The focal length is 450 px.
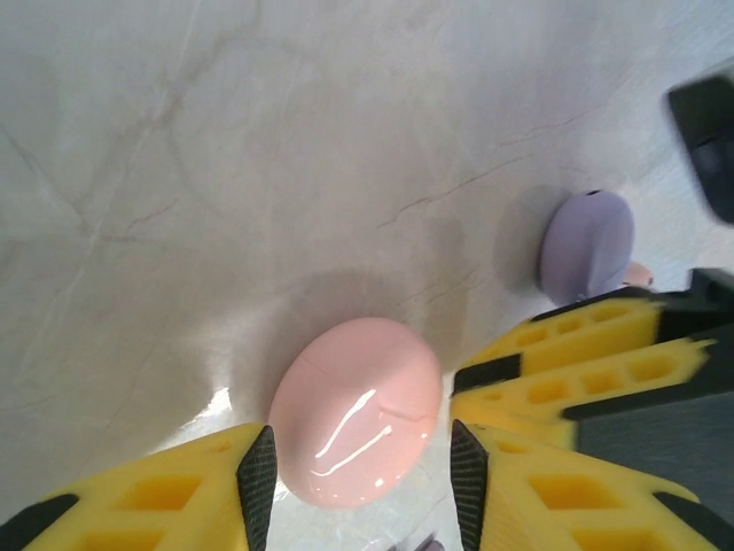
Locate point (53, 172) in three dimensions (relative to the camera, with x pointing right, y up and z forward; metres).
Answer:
(-0.049, 0.017, 0.071)

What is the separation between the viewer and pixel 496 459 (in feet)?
0.243

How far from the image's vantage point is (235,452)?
0.076 metres

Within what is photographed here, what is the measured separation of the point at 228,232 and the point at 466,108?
0.257 feet

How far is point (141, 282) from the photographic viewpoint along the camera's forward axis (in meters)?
0.084

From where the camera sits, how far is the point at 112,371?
3.31 inches

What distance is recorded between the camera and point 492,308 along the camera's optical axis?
0.542 ft

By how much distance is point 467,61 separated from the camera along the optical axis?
0.408 ft

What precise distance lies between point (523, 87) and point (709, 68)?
0.611ft

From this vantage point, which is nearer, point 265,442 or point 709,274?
point 265,442

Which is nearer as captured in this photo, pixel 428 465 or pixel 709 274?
pixel 709 274

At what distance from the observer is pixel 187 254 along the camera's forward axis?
3.46 inches

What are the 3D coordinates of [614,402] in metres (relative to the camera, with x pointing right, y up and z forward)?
(0.056, -0.028, 0.098)

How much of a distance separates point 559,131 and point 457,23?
0.067m

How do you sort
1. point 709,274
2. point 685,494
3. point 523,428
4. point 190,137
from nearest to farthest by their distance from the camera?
point 685,494 < point 190,137 < point 523,428 < point 709,274

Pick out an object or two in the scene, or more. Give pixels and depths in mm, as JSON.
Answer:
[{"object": "purple round charging case", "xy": [588, 243], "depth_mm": 161}, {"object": "salmon-pink disc", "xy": [356, 410], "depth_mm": 102}]

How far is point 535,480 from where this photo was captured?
6.8 cm

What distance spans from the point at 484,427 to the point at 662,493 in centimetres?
3.1
